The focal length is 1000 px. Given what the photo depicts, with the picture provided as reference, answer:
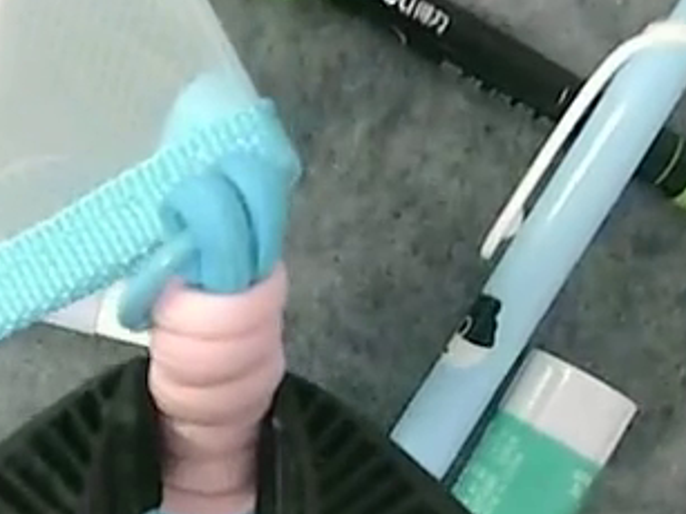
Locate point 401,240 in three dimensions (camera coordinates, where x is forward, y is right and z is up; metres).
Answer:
(0.185, 0.011, 0.003)

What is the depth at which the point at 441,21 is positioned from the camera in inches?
6.88

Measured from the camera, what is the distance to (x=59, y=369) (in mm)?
179

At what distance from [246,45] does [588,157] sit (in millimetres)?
63

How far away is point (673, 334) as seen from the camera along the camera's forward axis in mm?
189

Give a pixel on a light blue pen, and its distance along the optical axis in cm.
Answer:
[568, 229], 17.2 cm

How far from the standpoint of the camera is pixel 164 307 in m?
0.12

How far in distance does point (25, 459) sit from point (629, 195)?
0.12 m

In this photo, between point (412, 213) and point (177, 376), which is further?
point (412, 213)

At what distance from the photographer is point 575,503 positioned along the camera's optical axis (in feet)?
0.57

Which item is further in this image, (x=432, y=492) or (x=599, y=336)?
(x=599, y=336)

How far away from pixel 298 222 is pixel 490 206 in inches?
1.39

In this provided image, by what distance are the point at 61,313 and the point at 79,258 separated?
55 millimetres

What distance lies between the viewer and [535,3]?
186 mm

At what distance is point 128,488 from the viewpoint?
119mm

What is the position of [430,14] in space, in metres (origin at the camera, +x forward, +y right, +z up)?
(0.174, 0.015, 0.042)

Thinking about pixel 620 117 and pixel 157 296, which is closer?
pixel 157 296

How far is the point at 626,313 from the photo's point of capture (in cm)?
18.8

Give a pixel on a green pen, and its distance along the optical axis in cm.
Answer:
(434, 16), 17.5 cm
